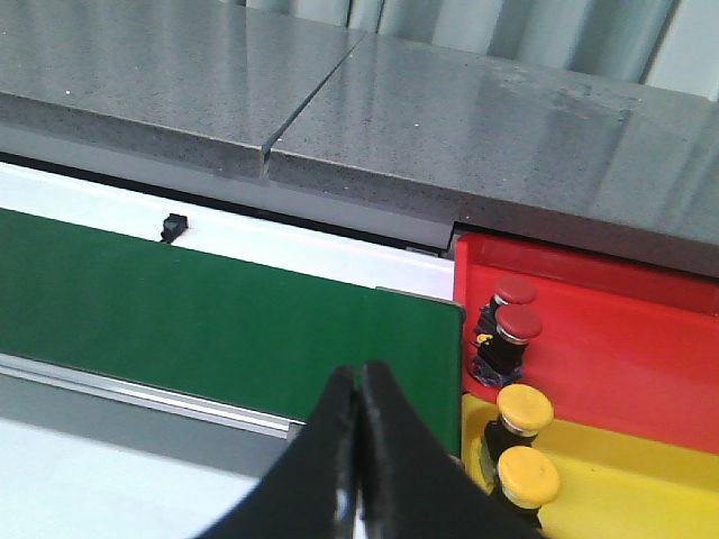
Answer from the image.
Camera-to-point (x=238, y=432) range?

about 41 cm

Estimate the camera's range to point (x=671, y=292).

about 61 cm

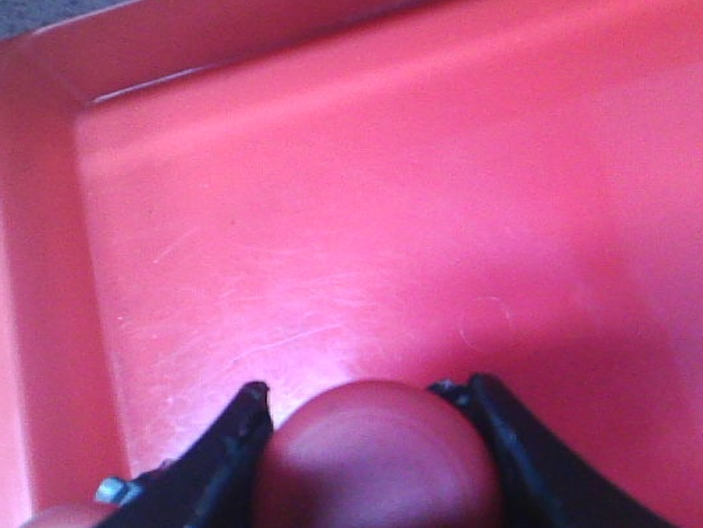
Camera-to-point (x=112, y=40) range?

about 19 cm

Estimate the camera's range to point (x=691, y=489).

about 17 cm

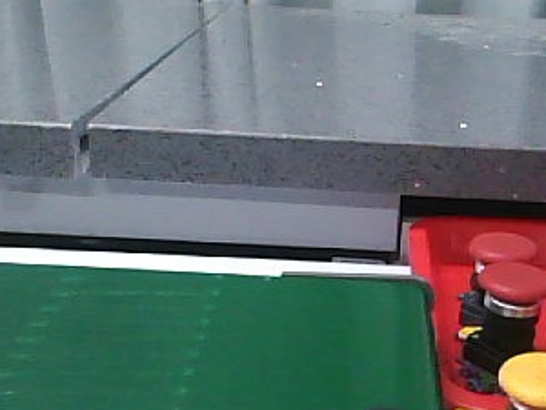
Camera-to-point (x=326, y=170) range?

about 62 cm

Estimate the camera's range to point (x=151, y=101).

about 70 cm

